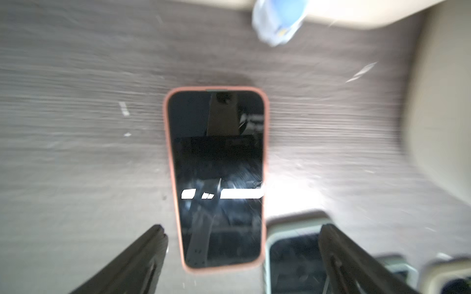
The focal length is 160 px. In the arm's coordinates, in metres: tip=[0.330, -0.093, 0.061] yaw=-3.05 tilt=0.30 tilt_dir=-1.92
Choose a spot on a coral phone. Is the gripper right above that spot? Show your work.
Coral phone: pixel (216, 165)
Spot straight below the gripper: (232, 197)
Error right in the image ≈ -0.014 m
Error up in the image ≈ 0.027 m
Image right, in the arm's axes = (cos(yaw), sin(yaw)) = (cos(-3.05), sin(-3.05)) = (-0.996, -0.091)
Image up, in the arm's axes = (-sin(yaw), cos(yaw)) = (0.091, -0.996)
Move = error right × image right + error up × image up = -0.014 × (-0.996, -0.091) + 0.027 × (0.091, -0.996) = (0.016, -0.026) m
Target = tip + move = (0.330, -0.093) + (0.016, -0.026) = (0.346, -0.119) m
Length of the move = √(0.016² + (-0.026)²) = 0.031 m
Lined up (within 0.02 m)? 0.031 ≥ 0.02, so no
